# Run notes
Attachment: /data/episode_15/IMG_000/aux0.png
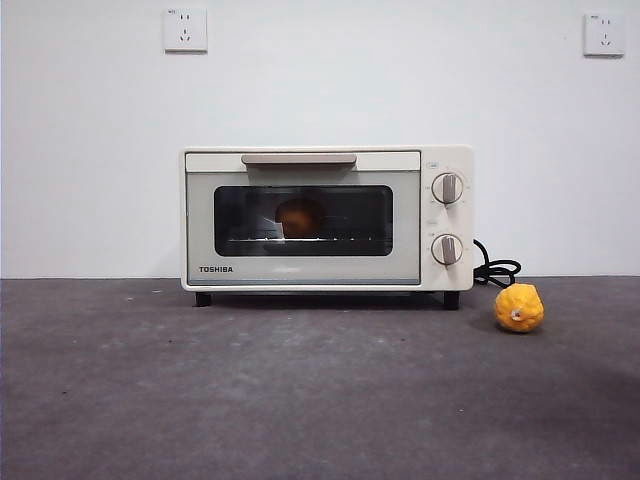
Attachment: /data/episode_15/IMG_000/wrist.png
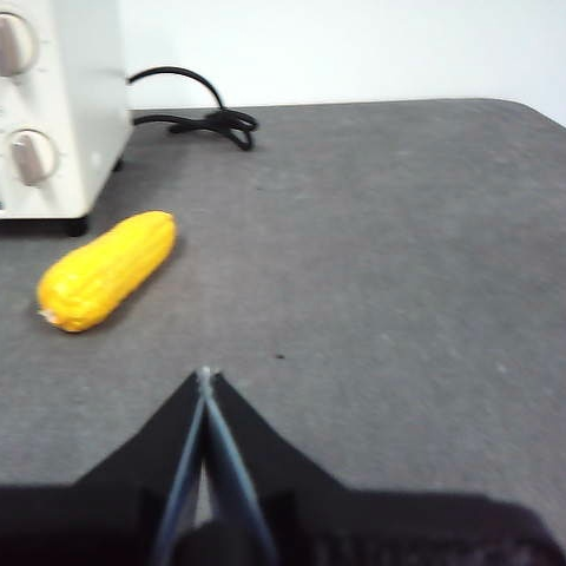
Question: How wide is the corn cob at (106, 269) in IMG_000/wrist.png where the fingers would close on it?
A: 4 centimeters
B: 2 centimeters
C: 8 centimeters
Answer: A

